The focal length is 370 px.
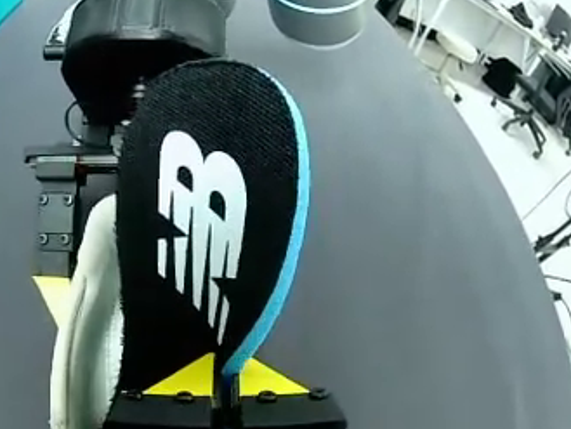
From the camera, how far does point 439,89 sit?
54.6cm

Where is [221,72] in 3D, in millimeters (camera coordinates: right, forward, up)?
(-16, 92, 38)

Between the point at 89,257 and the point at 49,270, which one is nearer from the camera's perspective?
the point at 89,257

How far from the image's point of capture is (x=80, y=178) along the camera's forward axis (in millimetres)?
174

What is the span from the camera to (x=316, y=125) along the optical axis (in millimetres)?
363

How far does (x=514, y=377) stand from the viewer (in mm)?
263

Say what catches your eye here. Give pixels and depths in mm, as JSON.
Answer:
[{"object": "black-and-blue insole", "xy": [202, 214], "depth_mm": 94}]

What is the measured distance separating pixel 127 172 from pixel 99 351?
8.2 centimetres

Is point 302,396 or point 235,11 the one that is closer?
point 302,396

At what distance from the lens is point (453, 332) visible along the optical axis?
0.269m

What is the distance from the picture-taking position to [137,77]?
0.127m

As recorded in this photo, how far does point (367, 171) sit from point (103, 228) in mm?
277

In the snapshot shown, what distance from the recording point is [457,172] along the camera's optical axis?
0.408m

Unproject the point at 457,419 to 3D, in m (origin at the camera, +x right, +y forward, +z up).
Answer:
(0.136, 0.224, -0.151)

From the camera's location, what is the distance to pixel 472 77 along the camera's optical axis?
10.004 feet

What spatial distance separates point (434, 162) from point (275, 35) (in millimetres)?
270

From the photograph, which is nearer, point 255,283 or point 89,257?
point 255,283

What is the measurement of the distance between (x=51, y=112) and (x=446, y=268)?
0.381 meters
